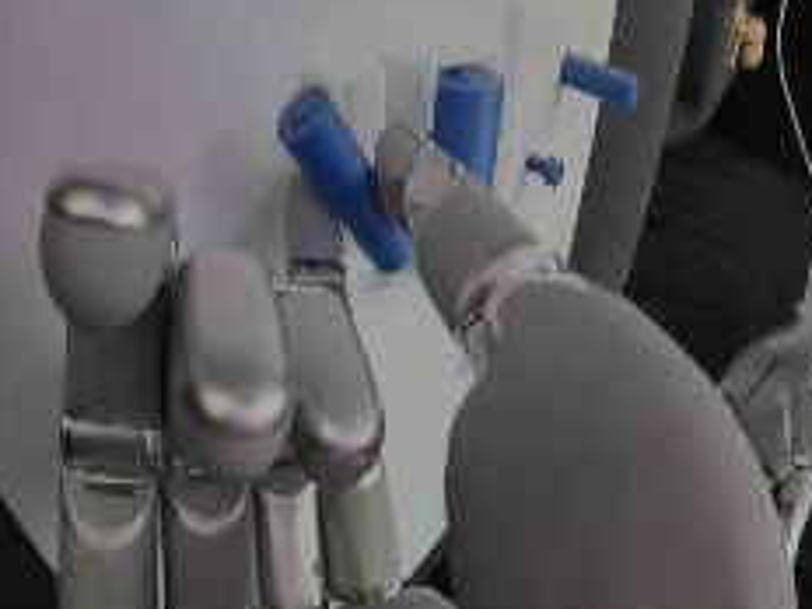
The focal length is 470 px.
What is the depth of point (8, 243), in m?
0.085
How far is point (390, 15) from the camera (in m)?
0.149
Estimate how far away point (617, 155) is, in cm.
44.3
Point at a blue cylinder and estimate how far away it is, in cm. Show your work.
Location: (467, 96)
Edges: (436, 119), (503, 125)
Size in pixels = √((503 - 436)² + (125 - 119)²) = 67 px
True size ≈ 2.3 cm
Depth = focal length × true size / size in pixels = 470 × 2.3 / 67 = 16.1 cm
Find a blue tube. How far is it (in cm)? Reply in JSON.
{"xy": [589, 78], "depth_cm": 23.2}
